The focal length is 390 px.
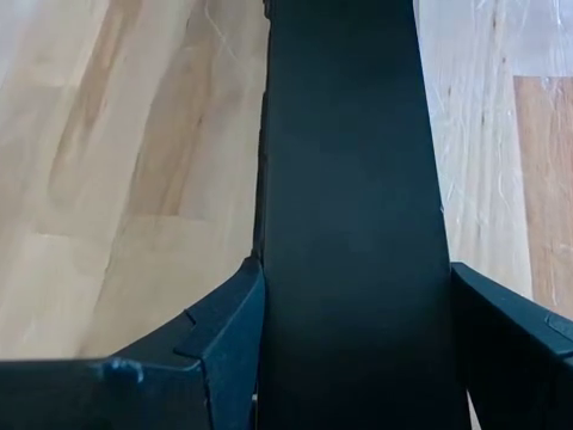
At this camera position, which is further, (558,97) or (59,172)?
(59,172)

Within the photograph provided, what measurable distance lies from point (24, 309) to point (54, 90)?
0.376ft

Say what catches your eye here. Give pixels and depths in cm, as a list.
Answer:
- strip [344, 142]: 10.9 cm

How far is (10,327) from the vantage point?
6.84 inches

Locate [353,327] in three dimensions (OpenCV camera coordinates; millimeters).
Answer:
(16, 26, 89)

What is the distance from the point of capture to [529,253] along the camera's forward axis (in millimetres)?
147

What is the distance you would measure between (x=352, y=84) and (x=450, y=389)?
0.288 feet

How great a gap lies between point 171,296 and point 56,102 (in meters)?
0.126

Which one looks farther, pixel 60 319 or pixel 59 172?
pixel 59 172

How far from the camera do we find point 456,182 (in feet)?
0.532

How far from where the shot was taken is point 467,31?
0.187m

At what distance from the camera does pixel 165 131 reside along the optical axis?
0.641 ft

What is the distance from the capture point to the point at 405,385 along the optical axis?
0.272 feet

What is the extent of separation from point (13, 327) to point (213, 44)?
0.162 metres

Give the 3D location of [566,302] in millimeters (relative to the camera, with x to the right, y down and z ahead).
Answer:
(108, 34, 139)

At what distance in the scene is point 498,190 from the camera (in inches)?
6.21

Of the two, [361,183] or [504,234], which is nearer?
[361,183]

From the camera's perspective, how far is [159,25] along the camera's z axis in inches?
8.68
